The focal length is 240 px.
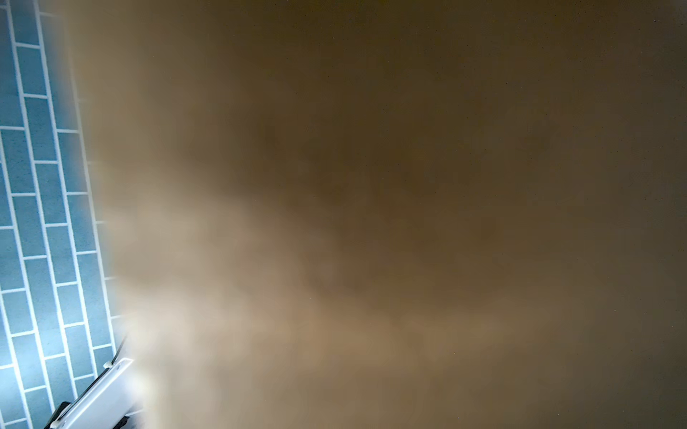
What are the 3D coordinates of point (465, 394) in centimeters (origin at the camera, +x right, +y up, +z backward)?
(3.2, -4.4, -6.6)

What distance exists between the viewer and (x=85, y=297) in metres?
0.54

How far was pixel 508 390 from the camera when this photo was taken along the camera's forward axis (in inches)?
2.60

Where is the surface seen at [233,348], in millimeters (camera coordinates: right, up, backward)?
(-28, -29, -60)

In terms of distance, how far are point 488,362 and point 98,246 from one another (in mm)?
778

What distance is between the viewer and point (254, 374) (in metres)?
0.06

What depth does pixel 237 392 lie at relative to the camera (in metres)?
0.06

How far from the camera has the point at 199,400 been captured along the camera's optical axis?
6.1cm

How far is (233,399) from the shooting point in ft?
0.20

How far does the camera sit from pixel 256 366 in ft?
0.20

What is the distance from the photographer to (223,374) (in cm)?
6.1

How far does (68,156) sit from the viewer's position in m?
0.52

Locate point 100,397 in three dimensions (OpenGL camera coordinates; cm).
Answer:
(-33.0, -21.8, -32.2)
